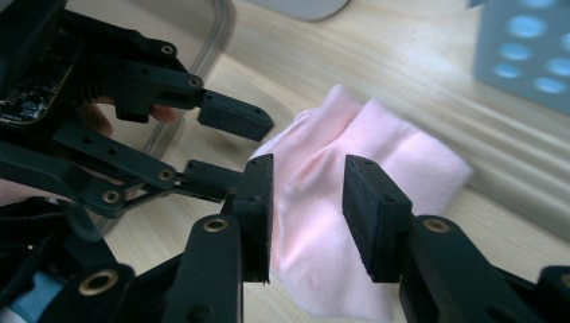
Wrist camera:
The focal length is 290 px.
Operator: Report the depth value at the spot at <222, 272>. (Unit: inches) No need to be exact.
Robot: Somewhere near 2 inches.
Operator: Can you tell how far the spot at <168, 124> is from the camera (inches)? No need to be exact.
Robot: Maybe 9 inches.
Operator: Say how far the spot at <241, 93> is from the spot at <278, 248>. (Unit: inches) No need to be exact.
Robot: Straight line: 4 inches.
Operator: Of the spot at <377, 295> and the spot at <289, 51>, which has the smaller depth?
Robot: The spot at <377, 295> is nearer.
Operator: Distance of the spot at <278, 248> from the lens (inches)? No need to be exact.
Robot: It's 6 inches away.
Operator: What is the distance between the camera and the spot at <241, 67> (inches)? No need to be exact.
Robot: Approximately 8 inches.
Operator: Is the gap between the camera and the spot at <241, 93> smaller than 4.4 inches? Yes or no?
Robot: No
